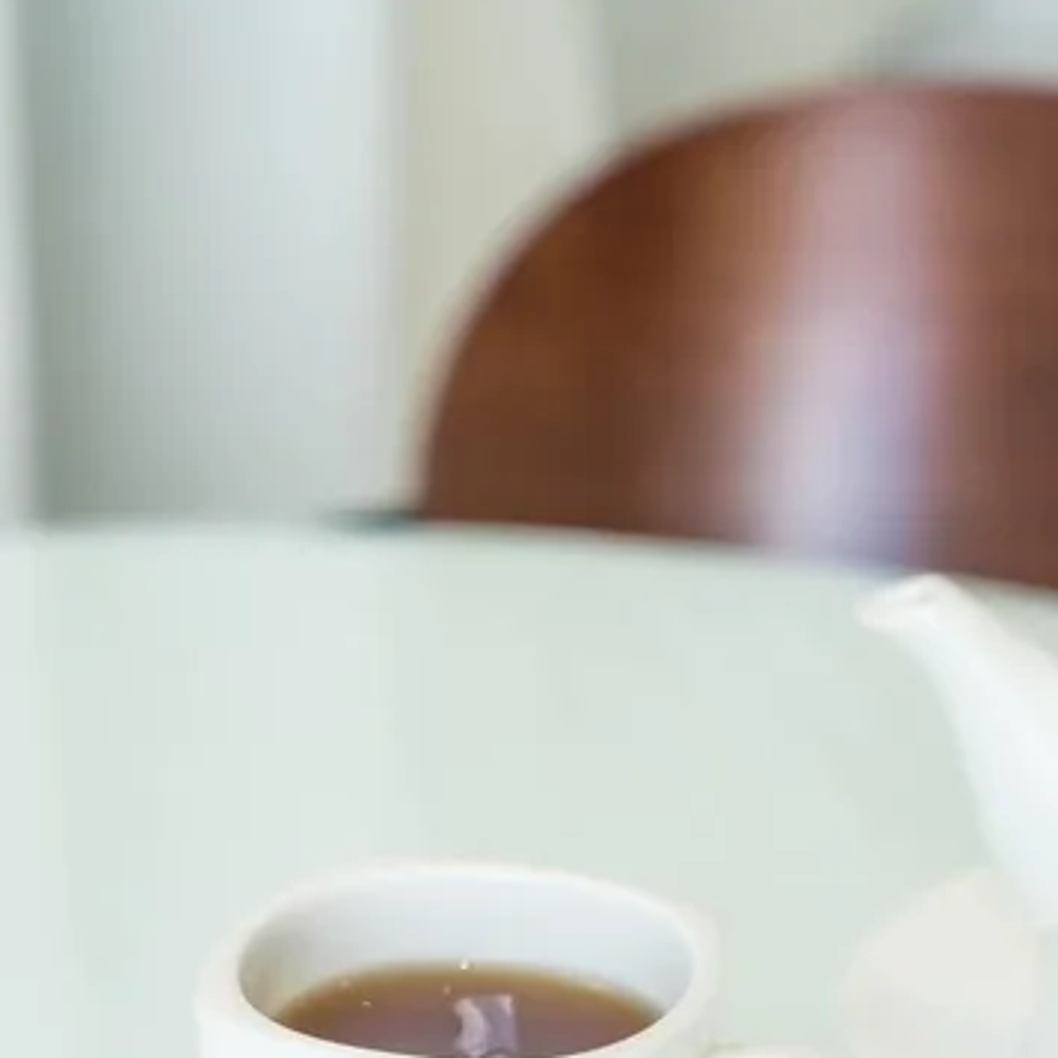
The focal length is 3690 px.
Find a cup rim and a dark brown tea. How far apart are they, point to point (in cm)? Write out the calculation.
Cup rim: at (339, 881), depth ≈ 63.4 cm
Dark brown tea: at (466, 1012), depth ≈ 62.2 cm
Gap across the image ≈ 3.1 cm
Depth gap = 63.4 - 62.2 = 1.2 cm
Total distance = sqrt(gap across the image^2 + depth gap^2) = sqrt(3.1^2 + 1.2^2) = 3.3 cm
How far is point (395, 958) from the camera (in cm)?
63.4
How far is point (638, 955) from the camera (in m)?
0.624
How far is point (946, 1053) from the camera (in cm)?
71.4
